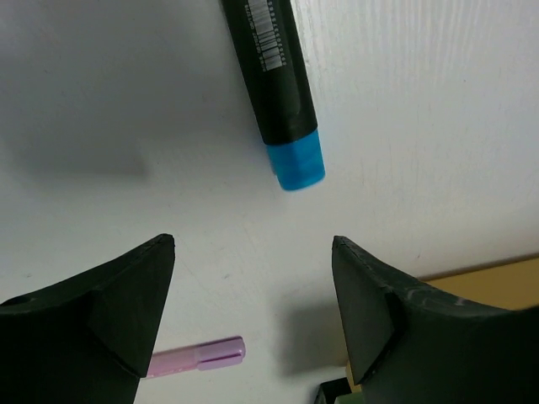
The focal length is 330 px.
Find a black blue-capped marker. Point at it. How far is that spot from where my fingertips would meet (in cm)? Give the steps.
Where the fingertips would meet: pixel (251, 242), depth ≈ 14.9 cm
Black blue-capped marker: pixel (281, 93), depth ≈ 14.2 cm
Forward = object depth - fingertip depth = 14.2 - 14.9 = -0.7 cm
Right of the fingertips ≈ 1.3 cm
Down from the fingertips ≈ -6.5 cm
Straight-line distance = √(forward² + right² + down²) = √((-0.7)² + 1.3² + (-6.5)²) = 6.7 cm
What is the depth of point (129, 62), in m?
0.136
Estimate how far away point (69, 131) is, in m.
0.149
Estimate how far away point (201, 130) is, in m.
0.163
